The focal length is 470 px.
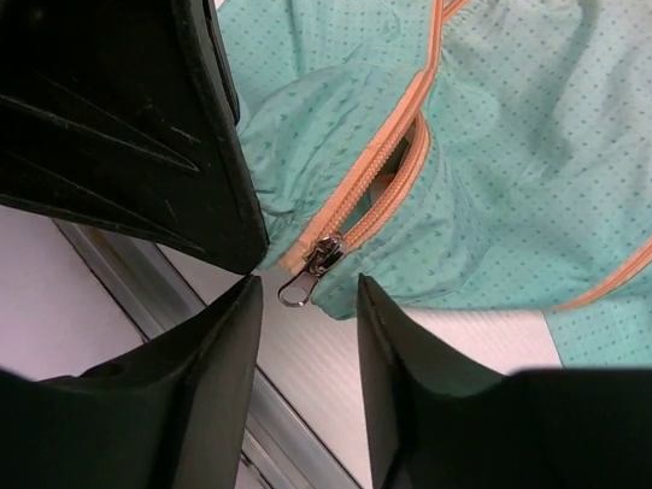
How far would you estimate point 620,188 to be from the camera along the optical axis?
0.803 ft

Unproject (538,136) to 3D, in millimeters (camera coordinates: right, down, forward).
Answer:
(119, -60, 261)

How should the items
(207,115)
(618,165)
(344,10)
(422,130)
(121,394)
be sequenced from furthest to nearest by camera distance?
(344,10), (618,165), (422,130), (207,115), (121,394)

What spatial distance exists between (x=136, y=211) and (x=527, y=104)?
9.18 inches

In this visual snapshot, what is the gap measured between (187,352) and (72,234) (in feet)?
0.788

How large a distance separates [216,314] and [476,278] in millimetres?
198

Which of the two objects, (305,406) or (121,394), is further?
(305,406)

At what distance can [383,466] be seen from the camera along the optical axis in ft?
0.276

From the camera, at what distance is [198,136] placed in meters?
0.113

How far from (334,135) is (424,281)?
0.060 m

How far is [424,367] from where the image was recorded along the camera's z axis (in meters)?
0.079

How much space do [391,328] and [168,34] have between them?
0.251 ft

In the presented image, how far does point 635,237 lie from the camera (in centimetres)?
25.1

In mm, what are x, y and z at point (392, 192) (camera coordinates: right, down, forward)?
(21, -17, 153)

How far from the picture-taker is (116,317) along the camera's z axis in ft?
0.925

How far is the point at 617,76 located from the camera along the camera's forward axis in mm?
247

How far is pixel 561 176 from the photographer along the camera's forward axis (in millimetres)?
251

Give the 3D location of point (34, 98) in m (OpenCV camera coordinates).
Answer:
(-0.061, -0.030, 0.097)

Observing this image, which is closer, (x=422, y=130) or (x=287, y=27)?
(x=422, y=130)

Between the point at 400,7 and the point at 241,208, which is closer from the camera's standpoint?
the point at 241,208

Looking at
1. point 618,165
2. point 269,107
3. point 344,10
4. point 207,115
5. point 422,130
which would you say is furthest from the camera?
point 344,10

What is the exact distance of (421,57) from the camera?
0.274 meters

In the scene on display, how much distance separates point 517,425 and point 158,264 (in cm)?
28.0
